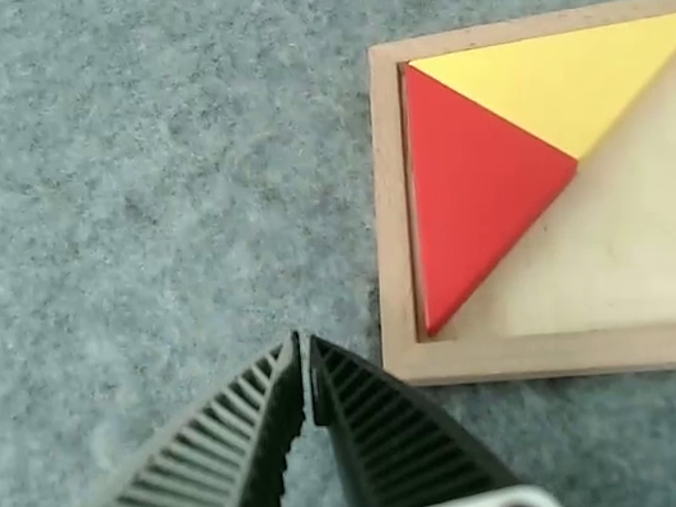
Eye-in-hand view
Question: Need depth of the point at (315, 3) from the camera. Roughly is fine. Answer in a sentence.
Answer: The distance from the camera to the point at (315, 3) comes out to 211 mm.

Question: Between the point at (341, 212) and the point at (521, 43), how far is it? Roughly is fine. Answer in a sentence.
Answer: Going straight from the point at (521, 43) to the point at (341, 212) covers 78 mm.

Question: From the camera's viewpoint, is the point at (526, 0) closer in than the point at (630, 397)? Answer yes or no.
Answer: No.

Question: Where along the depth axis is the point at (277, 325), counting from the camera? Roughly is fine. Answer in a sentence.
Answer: From the viewpoint of this photo, the point at (277, 325) is 168 mm away.

